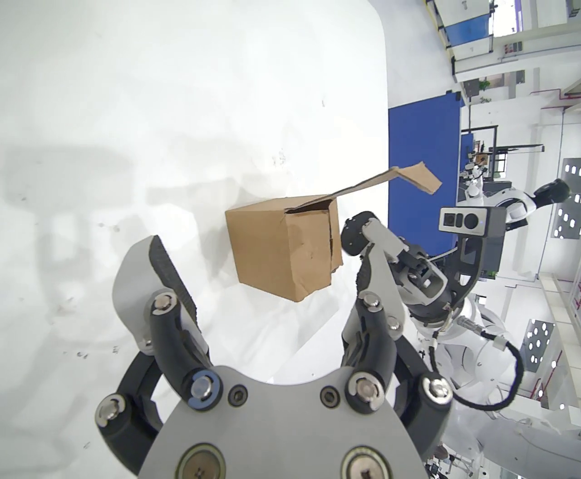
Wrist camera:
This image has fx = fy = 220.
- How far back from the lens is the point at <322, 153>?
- Roughly 13.1 in from the viewpoint.
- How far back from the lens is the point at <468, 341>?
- Roughly 10.0 in from the viewpoint.
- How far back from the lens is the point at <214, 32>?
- Roughly 7.3 in from the viewpoint.
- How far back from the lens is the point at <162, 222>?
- Roughly 6.9 in from the viewpoint.
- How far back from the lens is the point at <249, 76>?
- Roughly 8.6 in from the viewpoint.
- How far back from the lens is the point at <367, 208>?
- Roughly 18.9 in from the viewpoint.
